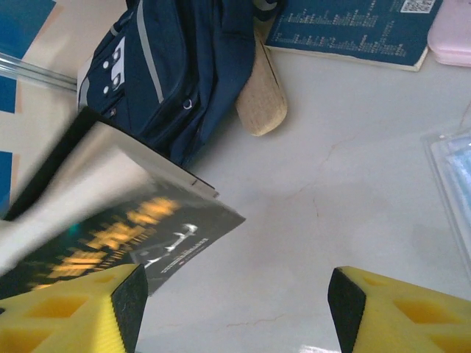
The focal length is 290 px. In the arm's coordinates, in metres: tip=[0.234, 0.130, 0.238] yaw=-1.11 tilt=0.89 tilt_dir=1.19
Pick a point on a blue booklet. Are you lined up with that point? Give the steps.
Blue booklet: at (346, 25)
Where the gripper would land if it went straight down: (394, 241)
Error right in the picture ≈ -0.026 m
Error up in the picture ≈ 0.225 m
Picture right, in the arm's axes = (cos(yaw), sin(yaw)) = (cos(-1.11), sin(-1.11)) = (0.445, -0.896)
Picture up, in the arm's axes = (-sin(yaw), cos(yaw)) = (0.896, 0.445)
Move = error right × picture right + error up × picture up = -0.026 × (0.445, -0.896) + 0.225 × (0.896, 0.445) = (0.190, 0.123) m
New position = tip + move = (0.234, 0.130) + (0.190, 0.123) = (0.424, 0.253) m
Length of the move = √(0.190² + 0.123²) = 0.226 m
Lined up (within 0.02 m)? 0.226 ≥ 0.02, so no
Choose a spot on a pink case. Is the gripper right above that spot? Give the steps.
Pink case: at (450, 34)
Where the gripper would land if it went straight down: (394, 241)
Error right in the picture ≈ 0.058 m
Error up in the picture ≈ 0.167 m
Picture right, in the arm's axes = (cos(yaw), sin(yaw)) = (cos(-1.11), sin(-1.11)) = (0.445, -0.896)
Picture up, in the arm's axes = (-sin(yaw), cos(yaw)) = (0.896, 0.445)
Move = error right × picture right + error up × picture up = 0.058 × (0.445, -0.896) + 0.167 × (0.896, 0.445) = (0.175, 0.022) m
New position = tip + move = (0.234, 0.130) + (0.175, 0.022) = (0.409, 0.152) m
Length of the move = √(0.175² + 0.022²) = 0.176 m
Lined up (within 0.02 m)? 0.176 ≥ 0.02, so no
